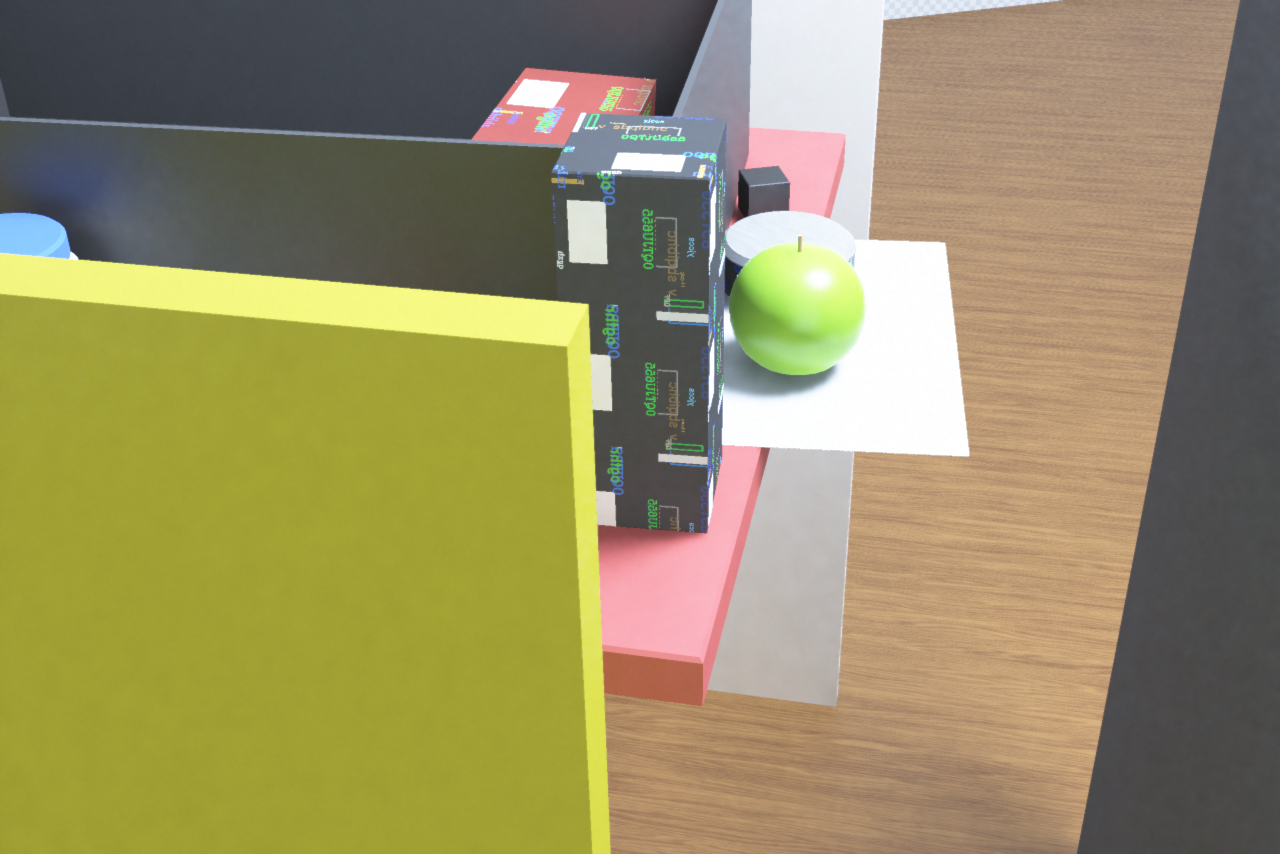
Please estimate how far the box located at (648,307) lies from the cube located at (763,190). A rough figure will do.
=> Approx. 37cm.
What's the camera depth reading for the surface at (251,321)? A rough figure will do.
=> Approx. 37cm.
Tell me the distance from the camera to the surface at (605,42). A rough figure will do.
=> Approx. 115cm.
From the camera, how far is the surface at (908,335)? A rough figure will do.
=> Approx. 95cm.
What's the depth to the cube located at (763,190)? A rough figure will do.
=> Approx. 107cm.
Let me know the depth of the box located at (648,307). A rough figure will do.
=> Approx. 72cm.
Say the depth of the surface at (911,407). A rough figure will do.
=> Approx. 88cm.
